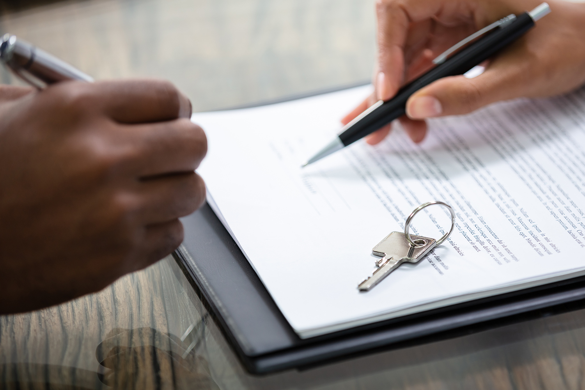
Query: The silver key at <396, 255> is how far from the camera?
Result: The silver key at <396, 255> appears at a camera distance of 324 mm.
Query: camera to the spot at pixel <49, 66> distance pls
Result: From the viewpoint of this photo, the spot at pixel <49, 66> is 283 mm away.
Query: How do the spot at pixel <278, 265> and the spot at pixel <501, 91> compare, which is closer to the camera?
Result: Comparing the spot at pixel <278, 265> with the spot at pixel <501, 91>, the nearer to the camera is the spot at pixel <278, 265>.
Query: distance camera the key ring at <421, 208>
Result: From where the picture was taken, the key ring at <421, 208> is about 334 mm away.
Query: Estimate the camera's range to the spot at pixel <201, 335>.
Result: In this image, the depth of the spot at pixel <201, 335> is roughly 309 mm.
